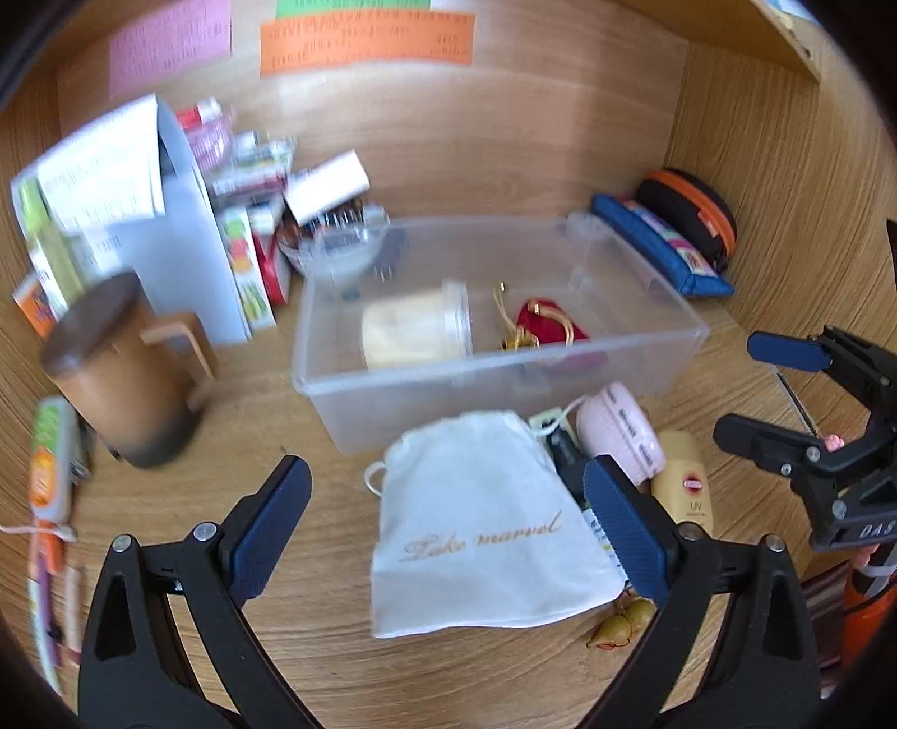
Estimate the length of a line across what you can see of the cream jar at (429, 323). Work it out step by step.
Actual size: about 6.5 cm
Edge pixels: (360, 332), (469, 318)
Size in the image = sqrt((469 - 360)^2 + (332 - 318)^2) = 110 px
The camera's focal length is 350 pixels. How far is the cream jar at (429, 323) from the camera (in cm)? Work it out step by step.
Distance = focal length * actual size / size in the image = 350 * 6.5 / 110 = 20.7 cm
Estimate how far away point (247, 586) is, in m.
0.06
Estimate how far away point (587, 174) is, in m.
0.39
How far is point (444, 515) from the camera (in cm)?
14.2
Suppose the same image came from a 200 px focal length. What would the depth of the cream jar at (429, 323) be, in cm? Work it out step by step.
Distance = focal length * actual size / size in the image = 200 * 6.5 / 110 = 11.8 cm
